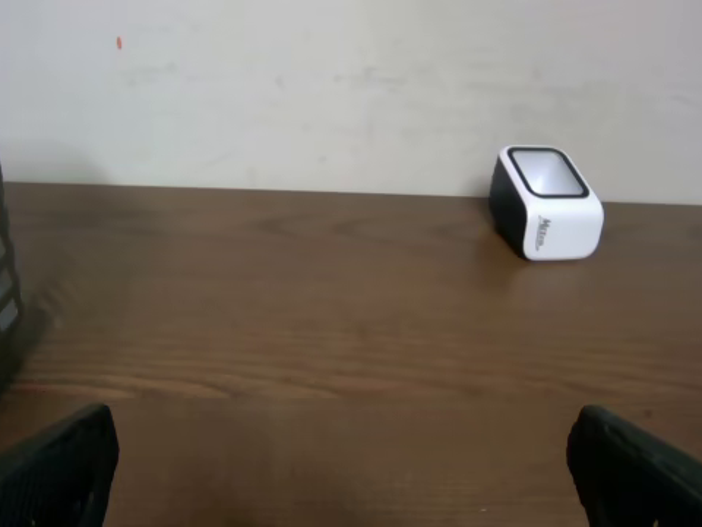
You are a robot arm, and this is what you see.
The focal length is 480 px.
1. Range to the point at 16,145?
Close to 54 cm.
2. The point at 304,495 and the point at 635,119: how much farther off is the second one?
The gap is 33 cm.
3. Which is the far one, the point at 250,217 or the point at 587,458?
The point at 250,217 is the more distant one.
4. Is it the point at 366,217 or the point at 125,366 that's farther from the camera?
The more distant is the point at 366,217.
